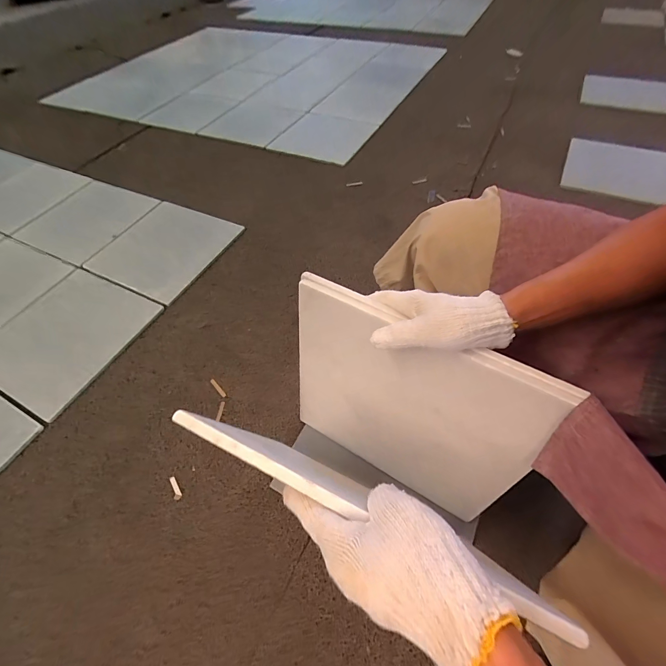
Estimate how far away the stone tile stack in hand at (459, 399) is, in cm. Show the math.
Edges: (301, 277), (586, 398)
Physical size ~ 40.2 cm
Size in the image = sqrt((586 - 301)**2 + (398 - 277)**2) = 310 px
Focal length ~ 330 px
Distance = focal length * physical size / size in the image = 330 * 40.2 / 310 = 42.8 cm
